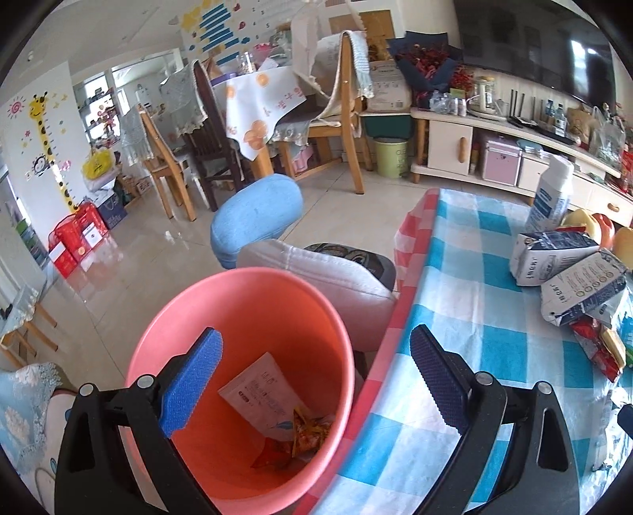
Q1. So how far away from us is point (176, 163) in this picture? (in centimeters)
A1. ~124.2 cm

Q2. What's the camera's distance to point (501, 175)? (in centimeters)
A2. ~96.2 cm

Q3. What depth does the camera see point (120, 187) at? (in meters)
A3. ~2.128 m

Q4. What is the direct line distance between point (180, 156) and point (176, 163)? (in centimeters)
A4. ~7.3 cm

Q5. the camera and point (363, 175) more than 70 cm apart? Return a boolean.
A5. true

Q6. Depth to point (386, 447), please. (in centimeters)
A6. ~13.8 cm

